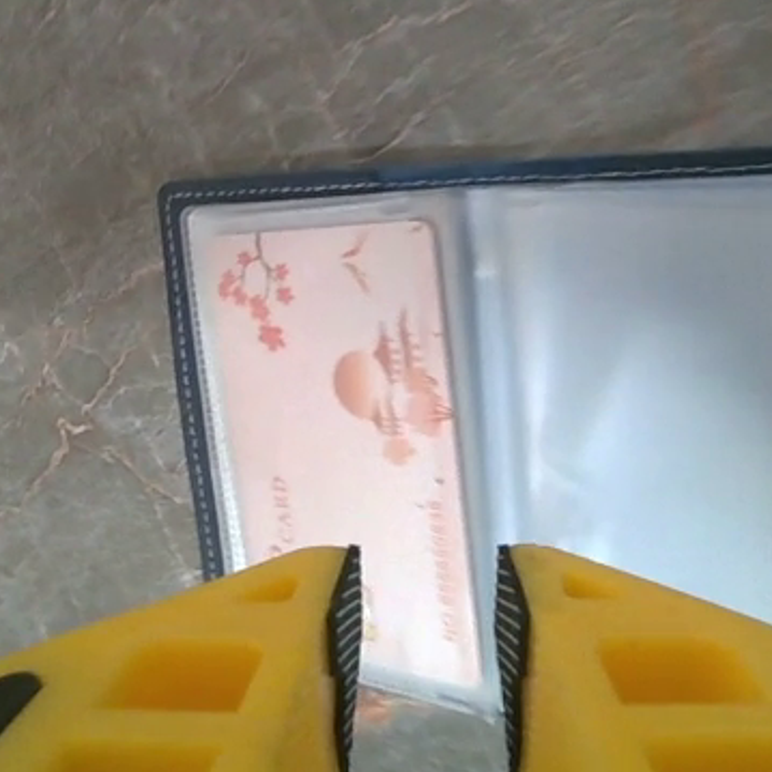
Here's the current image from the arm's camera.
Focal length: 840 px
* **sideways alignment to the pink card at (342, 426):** Left 1.6 cm.
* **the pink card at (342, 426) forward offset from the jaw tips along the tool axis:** 6.0 cm.
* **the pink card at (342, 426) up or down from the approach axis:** Down.
